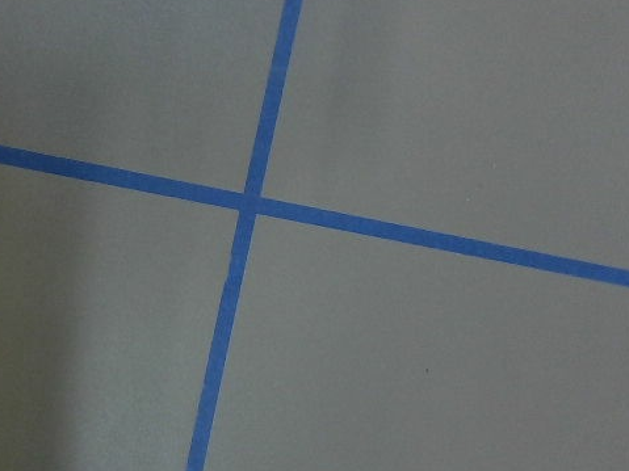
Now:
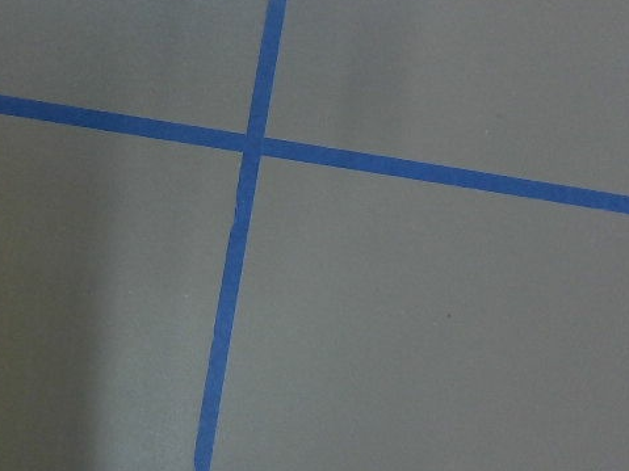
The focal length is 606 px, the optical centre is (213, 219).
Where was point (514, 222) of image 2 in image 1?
[488, 285]
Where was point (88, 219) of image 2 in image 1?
[88, 269]
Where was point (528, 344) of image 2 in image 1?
[497, 400]
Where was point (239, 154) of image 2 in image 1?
[236, 211]
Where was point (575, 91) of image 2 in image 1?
[548, 165]
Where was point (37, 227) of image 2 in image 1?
[37, 275]
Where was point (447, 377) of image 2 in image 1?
[421, 429]
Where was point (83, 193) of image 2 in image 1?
[84, 244]
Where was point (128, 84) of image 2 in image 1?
[132, 141]
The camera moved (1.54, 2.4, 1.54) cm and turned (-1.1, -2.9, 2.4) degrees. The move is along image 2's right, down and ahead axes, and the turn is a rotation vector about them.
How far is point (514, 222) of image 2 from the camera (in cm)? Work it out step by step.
Match in image 1: (488, 285)
Lens distortion: small
Without the rotation = (488, 285) rotated by (1.1, 2.9, -2.4) degrees = (528, 262)
Disparity in y = 262 - 222 = 40 px
Pixels from centre = 262 - 219 = 43 px
Depth = (focal length · move down - pixels from centre · move ahead) / disparity = (606 · 2.4 - 43 · 1.54) / 40 = (1454.4 - 66.22) / 40 = 1388.18 / 40 = 34.7 cm
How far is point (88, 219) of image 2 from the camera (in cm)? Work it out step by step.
Match in image 1: (88, 269)
Lens distortion: small
Without the rotation = (88, 269) rotated by (1.1, 2.9, -2.4) degrees = (122, 261)
Disparity in y = 261 - 219 = 42 px
Pixels from centre = 261 - 219 = 42 px
Depth = (focal length · move down - pixels from centre · move ahead) / disparity = (606 · 2.4 - 42 · 1.54) / 42 = (1454.4 - 64.68) / 42 = 1389.72 / 42 = 33.1 cm
